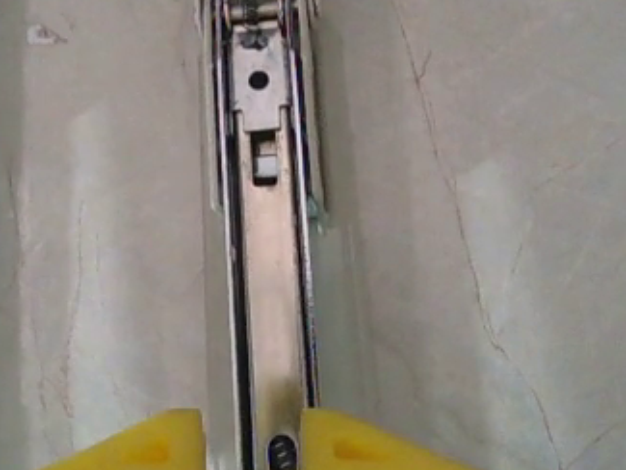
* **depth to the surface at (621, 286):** 0.163 m
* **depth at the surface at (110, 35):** 0.178 m
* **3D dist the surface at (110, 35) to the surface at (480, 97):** 0.088 m
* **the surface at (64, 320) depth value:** 0.172 m
